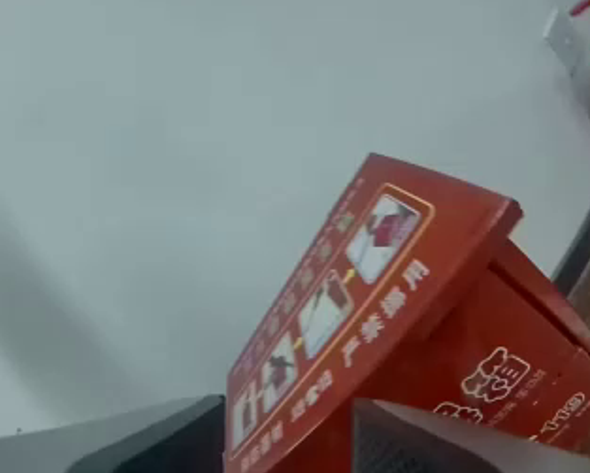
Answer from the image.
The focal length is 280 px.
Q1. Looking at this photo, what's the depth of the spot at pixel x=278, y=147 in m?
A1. 0.340 m

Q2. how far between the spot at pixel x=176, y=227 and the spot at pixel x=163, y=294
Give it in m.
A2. 0.095 m

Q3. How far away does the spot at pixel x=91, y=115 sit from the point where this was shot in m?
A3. 0.295 m

